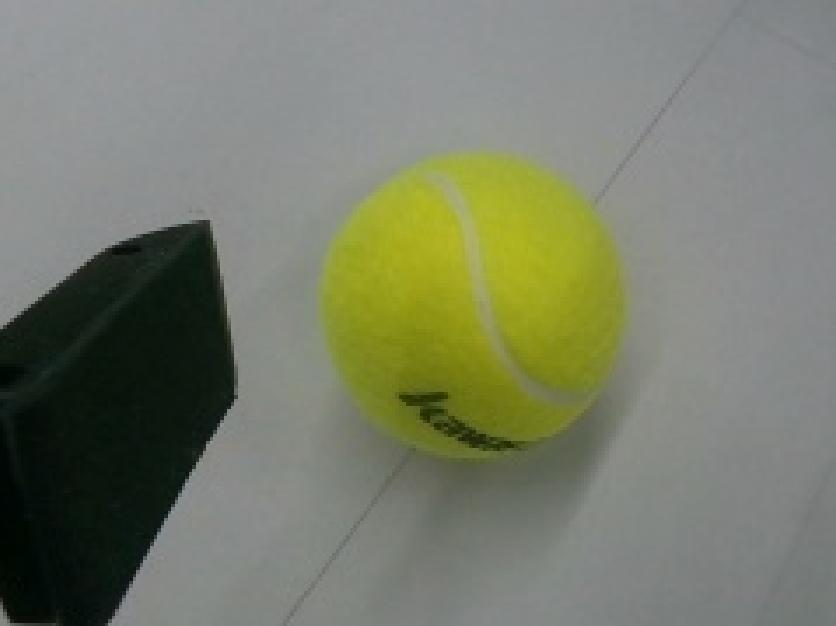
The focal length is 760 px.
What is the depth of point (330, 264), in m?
0.16
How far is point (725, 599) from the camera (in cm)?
18.2
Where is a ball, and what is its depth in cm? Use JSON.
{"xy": [473, 306], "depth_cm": 14.0}
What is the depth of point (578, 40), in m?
0.25
